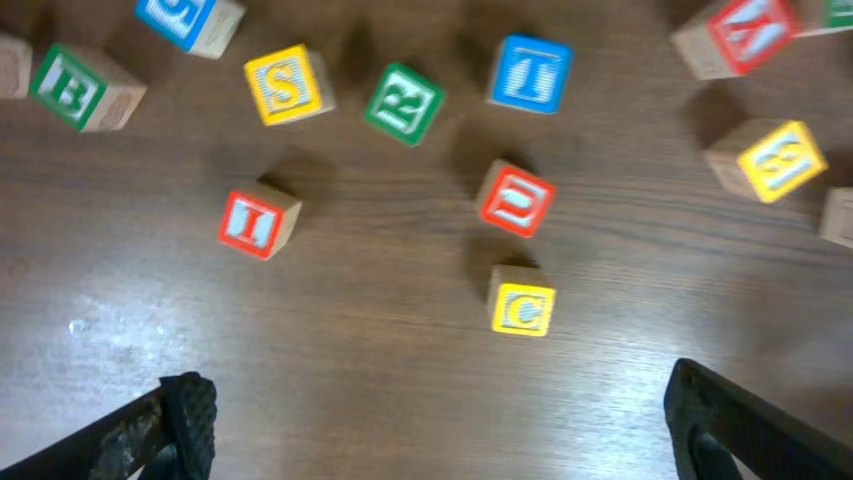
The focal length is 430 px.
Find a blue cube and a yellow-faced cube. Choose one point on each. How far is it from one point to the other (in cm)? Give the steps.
Blue cube: pixel (535, 60), depth ≈ 20.1 cm
Yellow-faced cube: pixel (523, 294), depth ≈ 23.7 cm
Difference across the image ≈ 11.3 cm
Depth difference = 23.7 - 20.1 = 3.6 cm
Distance = √(difference across the image² + depth difference²) = √(11.3² + 3.6²) = 11.9 cm
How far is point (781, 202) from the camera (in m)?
0.247
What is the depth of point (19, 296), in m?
0.282
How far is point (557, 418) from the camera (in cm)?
29.6
